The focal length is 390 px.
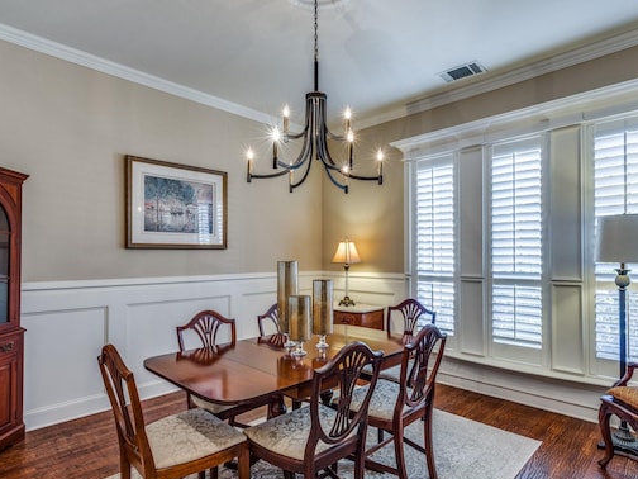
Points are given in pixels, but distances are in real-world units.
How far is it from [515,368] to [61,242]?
397cm

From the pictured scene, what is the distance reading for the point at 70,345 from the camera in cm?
322

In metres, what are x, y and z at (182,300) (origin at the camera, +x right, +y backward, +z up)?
(-1.33, -3.90, -0.61)

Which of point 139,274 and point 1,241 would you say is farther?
point 139,274

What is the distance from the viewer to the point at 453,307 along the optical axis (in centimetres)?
391

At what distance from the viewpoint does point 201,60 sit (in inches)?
134

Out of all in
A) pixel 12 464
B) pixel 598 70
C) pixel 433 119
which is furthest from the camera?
pixel 433 119

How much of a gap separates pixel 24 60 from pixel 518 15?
363 cm

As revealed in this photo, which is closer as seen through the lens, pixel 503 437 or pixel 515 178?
pixel 503 437

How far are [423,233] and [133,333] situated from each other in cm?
299

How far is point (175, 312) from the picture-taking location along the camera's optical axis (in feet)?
12.6

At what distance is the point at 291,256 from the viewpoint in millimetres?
4899

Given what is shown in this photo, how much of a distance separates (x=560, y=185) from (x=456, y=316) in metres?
1.52

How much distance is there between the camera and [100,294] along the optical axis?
3.39 meters

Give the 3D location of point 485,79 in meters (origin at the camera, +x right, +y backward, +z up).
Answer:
(1.56, -3.69, 1.49)

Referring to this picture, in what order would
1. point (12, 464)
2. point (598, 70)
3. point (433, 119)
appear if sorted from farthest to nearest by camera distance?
point (433, 119)
point (598, 70)
point (12, 464)

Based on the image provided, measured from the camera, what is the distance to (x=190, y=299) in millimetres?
3948

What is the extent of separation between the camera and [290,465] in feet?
5.70

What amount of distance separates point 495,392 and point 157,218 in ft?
11.7

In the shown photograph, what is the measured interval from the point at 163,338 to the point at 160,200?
4.28 ft

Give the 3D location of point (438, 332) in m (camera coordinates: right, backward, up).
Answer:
(0.67, -2.16, -0.52)

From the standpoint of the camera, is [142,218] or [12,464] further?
[142,218]

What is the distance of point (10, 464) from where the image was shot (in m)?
2.52
